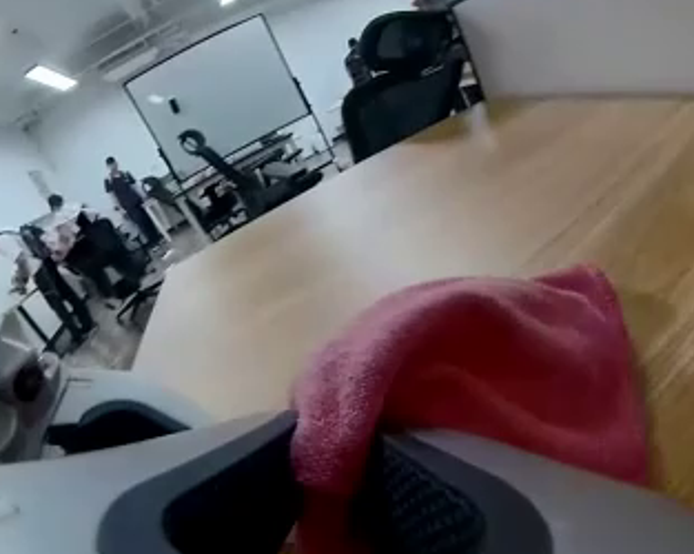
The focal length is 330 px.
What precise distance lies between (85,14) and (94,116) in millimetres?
1631

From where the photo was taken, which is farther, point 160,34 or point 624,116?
point 160,34

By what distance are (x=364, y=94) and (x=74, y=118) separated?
5695 millimetres

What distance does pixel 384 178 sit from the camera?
20.47 inches

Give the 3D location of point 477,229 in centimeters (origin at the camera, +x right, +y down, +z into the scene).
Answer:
(11.7, -4.2, 28.7)

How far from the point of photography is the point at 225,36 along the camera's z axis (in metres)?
2.068

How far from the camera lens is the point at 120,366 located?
2153 mm

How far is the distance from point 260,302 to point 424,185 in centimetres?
25.6

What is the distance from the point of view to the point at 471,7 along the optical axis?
0.576 metres

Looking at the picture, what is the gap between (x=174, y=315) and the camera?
1.342 ft

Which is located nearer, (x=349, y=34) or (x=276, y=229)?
(x=276, y=229)

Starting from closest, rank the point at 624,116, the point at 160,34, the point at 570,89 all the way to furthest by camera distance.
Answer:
the point at 624,116
the point at 570,89
the point at 160,34

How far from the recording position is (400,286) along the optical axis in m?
0.267

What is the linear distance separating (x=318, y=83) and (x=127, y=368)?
14.929 ft

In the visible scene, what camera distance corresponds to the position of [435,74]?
31.57 inches

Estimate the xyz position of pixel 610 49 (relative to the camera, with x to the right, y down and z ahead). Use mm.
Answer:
(425, -354, 386)

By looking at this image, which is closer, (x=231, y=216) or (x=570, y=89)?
(x=570, y=89)

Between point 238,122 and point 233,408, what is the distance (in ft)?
8.505

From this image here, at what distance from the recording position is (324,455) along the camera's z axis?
0.284 ft

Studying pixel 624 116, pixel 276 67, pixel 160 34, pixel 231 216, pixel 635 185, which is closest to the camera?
pixel 635 185

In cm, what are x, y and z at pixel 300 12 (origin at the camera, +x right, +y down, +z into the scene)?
(-67.3, -393.8, 411.7)

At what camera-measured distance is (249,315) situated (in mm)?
330

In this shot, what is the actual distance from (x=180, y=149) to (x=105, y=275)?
1.174 m
